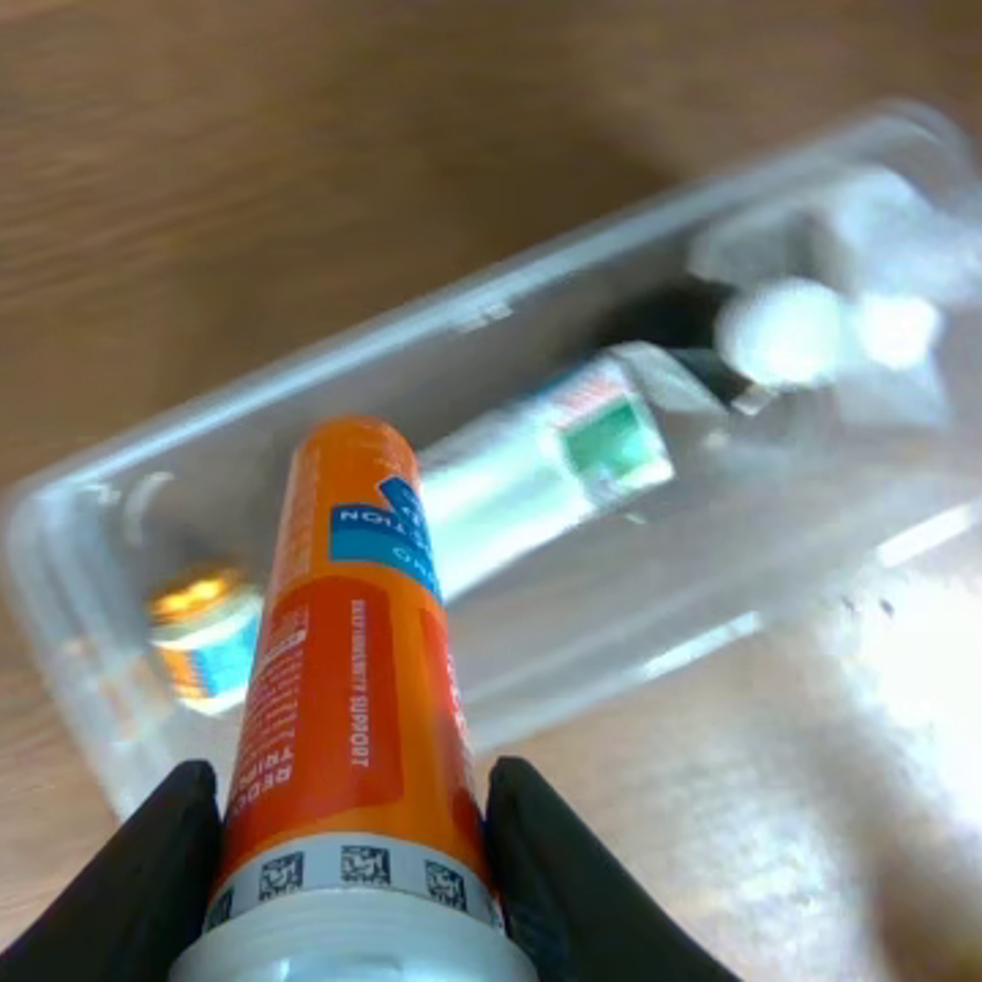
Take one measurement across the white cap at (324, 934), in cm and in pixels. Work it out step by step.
Physical size ~ 2.4 cm
Opposite edges: (208, 934), (500, 934)
Size in pixels = 500 - 208 = 292 px
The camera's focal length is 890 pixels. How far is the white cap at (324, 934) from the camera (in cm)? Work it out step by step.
Distance = focal length * physical size / size in pixels = 890 * 2.4 / 292 = 7.3 cm
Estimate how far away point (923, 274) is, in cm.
25.2
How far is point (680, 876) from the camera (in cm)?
39.7
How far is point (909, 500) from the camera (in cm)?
38.9
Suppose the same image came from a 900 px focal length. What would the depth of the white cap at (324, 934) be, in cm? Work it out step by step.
Distance = focal length * physical size / size in pixels = 900 * 2.4 / 292 = 7.4 cm
